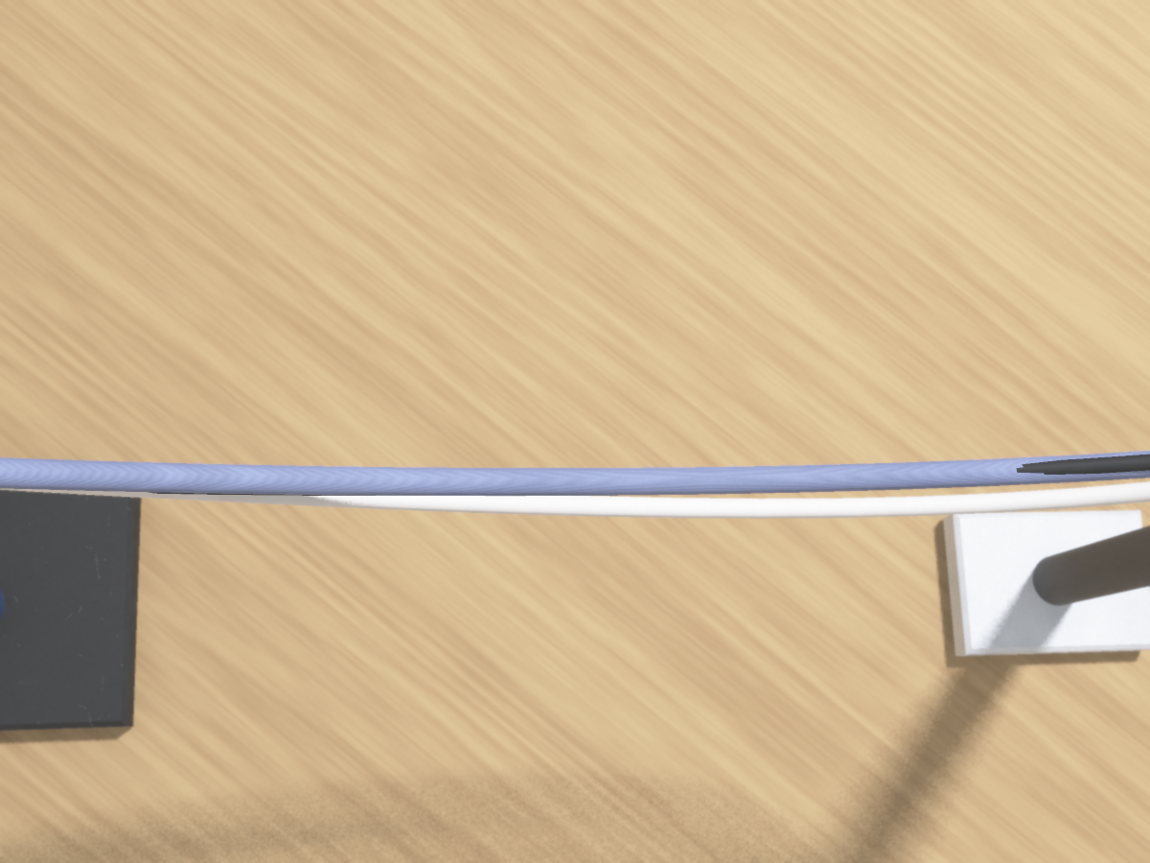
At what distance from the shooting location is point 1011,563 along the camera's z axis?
0.552 m

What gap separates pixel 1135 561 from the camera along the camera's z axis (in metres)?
0.471

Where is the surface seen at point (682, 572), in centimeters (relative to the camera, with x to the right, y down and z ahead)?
(4.3, 5.6, 55.3)

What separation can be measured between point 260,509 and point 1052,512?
1.034 ft

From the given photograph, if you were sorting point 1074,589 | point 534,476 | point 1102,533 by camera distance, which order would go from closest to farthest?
1. point 534,476
2. point 1074,589
3. point 1102,533

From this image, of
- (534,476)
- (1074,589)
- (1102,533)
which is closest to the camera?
(534,476)

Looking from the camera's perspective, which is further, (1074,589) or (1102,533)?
(1102,533)

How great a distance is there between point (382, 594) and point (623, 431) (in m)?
0.116

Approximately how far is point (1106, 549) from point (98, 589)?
0.365 metres

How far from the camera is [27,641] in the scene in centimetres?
50.9

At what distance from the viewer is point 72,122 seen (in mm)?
570

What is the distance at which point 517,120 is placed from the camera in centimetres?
58.9

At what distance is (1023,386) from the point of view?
58.4cm

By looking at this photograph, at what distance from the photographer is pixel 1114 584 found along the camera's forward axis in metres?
0.493

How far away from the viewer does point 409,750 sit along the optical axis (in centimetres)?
52.9

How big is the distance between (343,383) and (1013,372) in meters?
0.278

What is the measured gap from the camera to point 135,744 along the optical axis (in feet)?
1.704

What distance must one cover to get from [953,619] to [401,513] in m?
0.224

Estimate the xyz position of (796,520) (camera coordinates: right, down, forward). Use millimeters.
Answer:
(90, 36, 563)

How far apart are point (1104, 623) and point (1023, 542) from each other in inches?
1.74

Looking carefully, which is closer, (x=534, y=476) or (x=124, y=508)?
(x=534, y=476)

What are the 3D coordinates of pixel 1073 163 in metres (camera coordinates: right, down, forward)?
(0.218, -0.117, 0.609)
